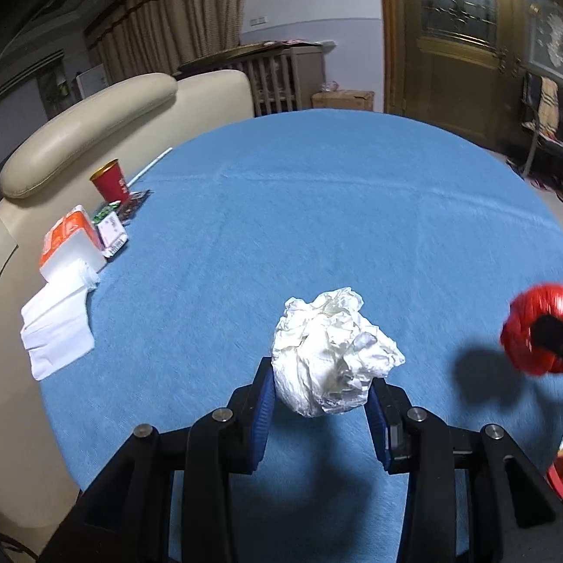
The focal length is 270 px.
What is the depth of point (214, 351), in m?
0.198
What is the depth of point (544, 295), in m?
0.107
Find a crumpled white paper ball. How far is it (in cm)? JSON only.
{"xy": [331, 350], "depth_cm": 10.2}
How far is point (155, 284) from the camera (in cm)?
25.0
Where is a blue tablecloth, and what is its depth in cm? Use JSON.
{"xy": [338, 206], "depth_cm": 29.8}
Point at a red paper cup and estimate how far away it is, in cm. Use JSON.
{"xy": [110, 181], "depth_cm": 34.8}
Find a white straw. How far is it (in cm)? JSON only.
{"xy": [148, 167], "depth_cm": 48.6}
